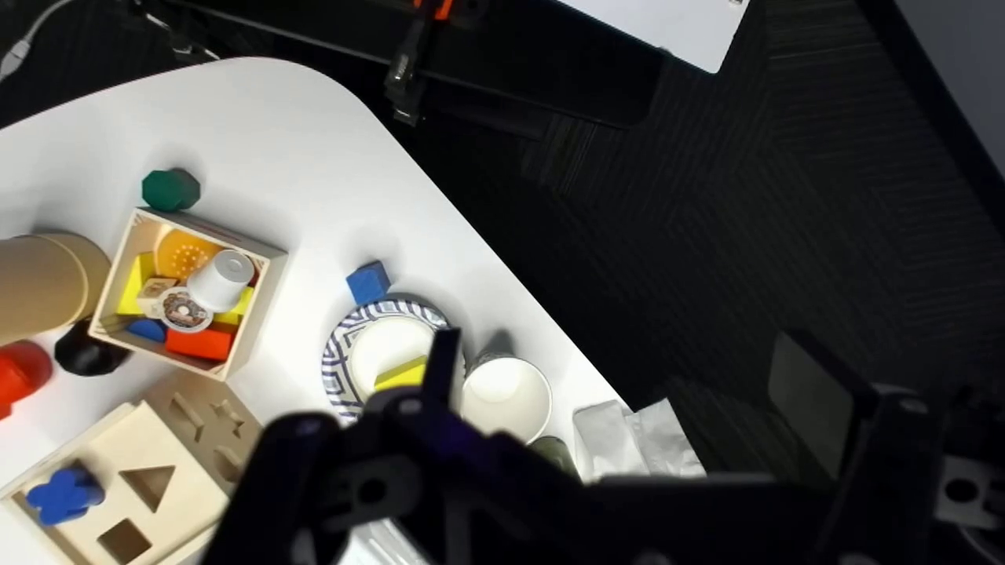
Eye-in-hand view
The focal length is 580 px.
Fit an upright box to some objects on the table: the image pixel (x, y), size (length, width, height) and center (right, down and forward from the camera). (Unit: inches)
- green block: [174, 190]; [1.6, 1.4, 1.8]; [-13.0, -3.7, 22.9] in
- wooden box: [147, 226]; [5.9, 5.8, 2.5]; [-12.2, 0.3, 23.2] in
- blue block: [370, 283]; [1.4, 1.3, 2.6]; [-5.4, -0.1, 23.7] in

